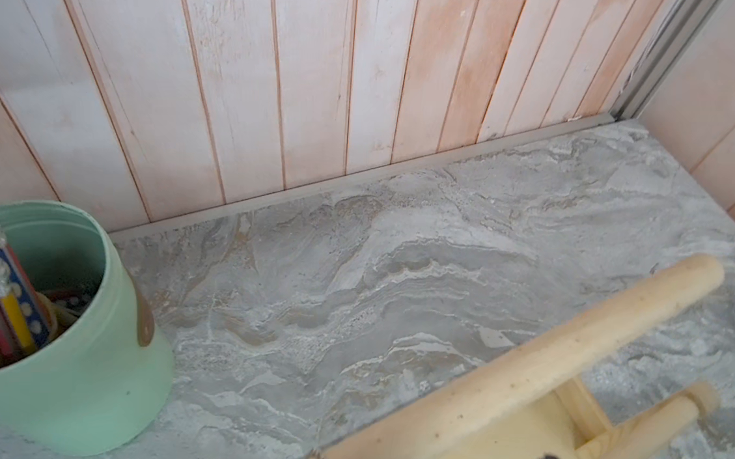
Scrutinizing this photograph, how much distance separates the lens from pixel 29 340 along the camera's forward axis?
23.6 cm

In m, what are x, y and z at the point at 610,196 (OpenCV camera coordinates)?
(0.319, -0.040, 0.552)

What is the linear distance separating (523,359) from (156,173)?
0.372 m

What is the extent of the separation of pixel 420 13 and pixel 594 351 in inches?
13.39

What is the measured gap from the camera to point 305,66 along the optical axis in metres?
0.398

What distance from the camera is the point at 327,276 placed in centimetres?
44.3

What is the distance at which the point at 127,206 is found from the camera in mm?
427

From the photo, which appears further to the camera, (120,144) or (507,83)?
(507,83)

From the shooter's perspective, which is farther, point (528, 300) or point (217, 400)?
point (528, 300)

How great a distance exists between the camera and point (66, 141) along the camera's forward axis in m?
0.358

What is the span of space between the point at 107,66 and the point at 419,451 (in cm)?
33.3

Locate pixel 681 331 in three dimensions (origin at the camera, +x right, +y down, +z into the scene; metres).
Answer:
(0.342, 0.104, 0.454)

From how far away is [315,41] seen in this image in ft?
1.262

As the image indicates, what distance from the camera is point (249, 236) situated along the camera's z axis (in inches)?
18.08

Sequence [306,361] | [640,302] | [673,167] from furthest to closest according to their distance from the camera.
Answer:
[673,167] → [306,361] → [640,302]

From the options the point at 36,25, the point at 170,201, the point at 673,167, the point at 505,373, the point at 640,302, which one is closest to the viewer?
the point at 505,373

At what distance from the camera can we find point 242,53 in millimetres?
367

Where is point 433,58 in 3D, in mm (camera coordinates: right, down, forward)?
(71, -166, 453)

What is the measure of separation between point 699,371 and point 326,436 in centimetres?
38.4

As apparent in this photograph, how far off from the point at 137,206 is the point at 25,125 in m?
0.111

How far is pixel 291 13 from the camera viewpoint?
358 mm

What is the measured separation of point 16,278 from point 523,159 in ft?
1.716

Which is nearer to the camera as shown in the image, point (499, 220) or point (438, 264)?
point (438, 264)
